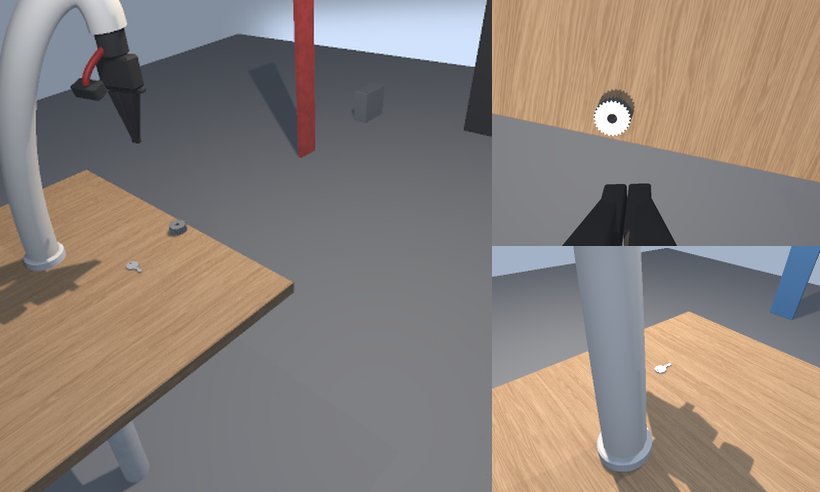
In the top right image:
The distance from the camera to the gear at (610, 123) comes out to 361 mm.
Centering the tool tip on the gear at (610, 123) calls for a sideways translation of 34 mm left.
